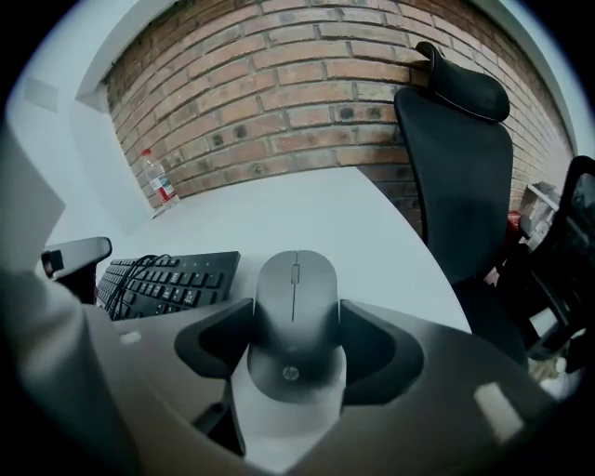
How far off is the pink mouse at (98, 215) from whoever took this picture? I can't tell, because I don't see any pink mouse.
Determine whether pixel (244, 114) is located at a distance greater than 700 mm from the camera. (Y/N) N
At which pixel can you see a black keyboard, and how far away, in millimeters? (172, 275), 132 mm
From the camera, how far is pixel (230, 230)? 233 mm
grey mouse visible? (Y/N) Y
